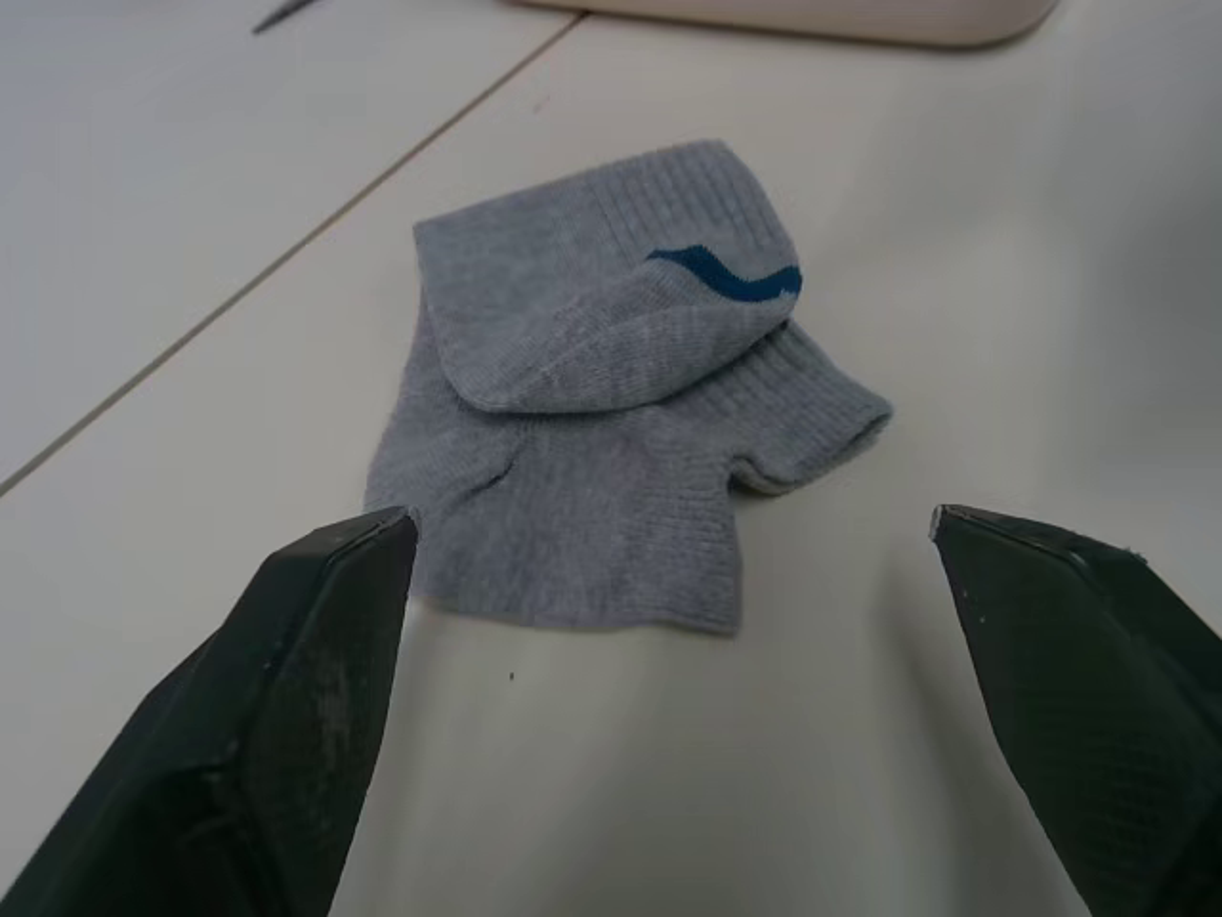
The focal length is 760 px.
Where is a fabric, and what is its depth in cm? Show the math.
Pixel: (613, 363)
Edges: (404, 376), (873, 394)
Span in pixels = √((873 - 404)² + (394 - 376)²) = 469 px
Real span ≈ 9.5 cm
Distance = focal length × real span / span in pixels = 760 × 9.5 / 469 = 15.4 cm
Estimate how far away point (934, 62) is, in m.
0.218
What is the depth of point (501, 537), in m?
0.130
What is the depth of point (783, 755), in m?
0.106
